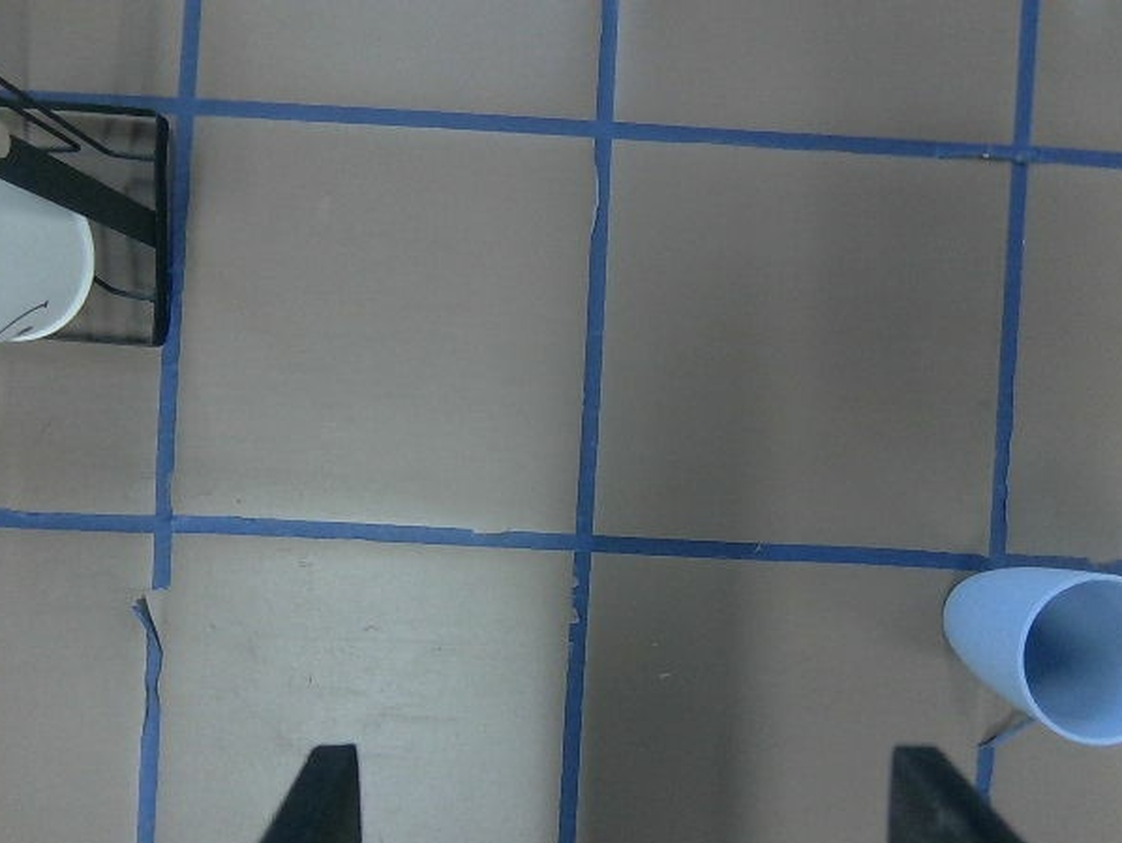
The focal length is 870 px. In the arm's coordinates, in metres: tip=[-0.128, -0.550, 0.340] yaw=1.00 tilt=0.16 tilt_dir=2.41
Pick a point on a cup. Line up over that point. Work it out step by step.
Cup: pixel (1053, 639)
Spot straight below the gripper: (564, 579)
Offset right in the picture ≈ 0.276 m
Offset up in the picture ≈ -0.037 m
Picture right, in the arm's axes = (cos(yaw), sin(yaw)) = (cos(1.00), sin(1.00)) = (0.540, 0.841)
Picture up, in the arm's axes = (-sin(yaw), cos(yaw)) = (-0.841, 0.540)
Move = offset right · picture right + offset up · picture up = 0.276 · (0.540, 0.841) + (-0.037) · (-0.841, 0.540) = (0.180, 0.212) m
Goal = tip + move = (-0.128, -0.550) + (0.180, 0.212) = (0.052, -0.338) m
Distance to move = √(0.180² + 0.212²) = 0.278 m
Lined up before the move (within 0.02 m)? 0.278 ≥ 0.02, so no
